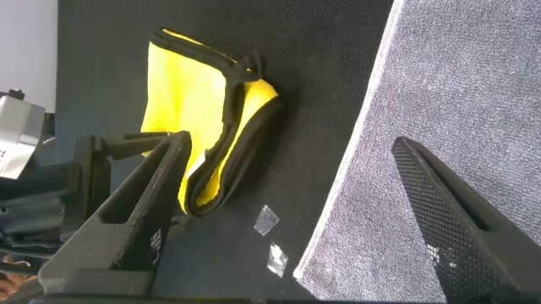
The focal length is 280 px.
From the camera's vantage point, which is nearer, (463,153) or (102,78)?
(463,153)

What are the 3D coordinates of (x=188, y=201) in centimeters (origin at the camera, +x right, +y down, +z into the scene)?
(-6.8, 3.9, 23.1)

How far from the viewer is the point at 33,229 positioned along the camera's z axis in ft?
0.705

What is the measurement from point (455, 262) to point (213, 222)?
252 millimetres

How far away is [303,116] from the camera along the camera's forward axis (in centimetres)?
22.6

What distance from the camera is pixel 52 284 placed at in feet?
0.208

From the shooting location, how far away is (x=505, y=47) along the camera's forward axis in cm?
14.5

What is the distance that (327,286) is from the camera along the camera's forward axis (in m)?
0.212

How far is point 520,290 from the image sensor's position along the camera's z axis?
0.201 feet

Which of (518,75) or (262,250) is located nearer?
(518,75)

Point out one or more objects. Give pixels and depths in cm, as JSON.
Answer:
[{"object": "yellow towel", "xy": [170, 93], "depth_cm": 27.9}, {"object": "grey towel", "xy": [439, 101], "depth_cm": 16.4}]

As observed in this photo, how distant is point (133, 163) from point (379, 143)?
0.340 m

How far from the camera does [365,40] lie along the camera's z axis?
193 mm

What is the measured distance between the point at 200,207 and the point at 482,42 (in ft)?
0.745

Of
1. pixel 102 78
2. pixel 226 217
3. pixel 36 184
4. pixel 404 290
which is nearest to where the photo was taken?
pixel 404 290

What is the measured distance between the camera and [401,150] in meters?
0.119

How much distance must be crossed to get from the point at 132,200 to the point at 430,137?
0.544 feet

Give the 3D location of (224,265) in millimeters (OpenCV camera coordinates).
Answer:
(-47, 119, 295)
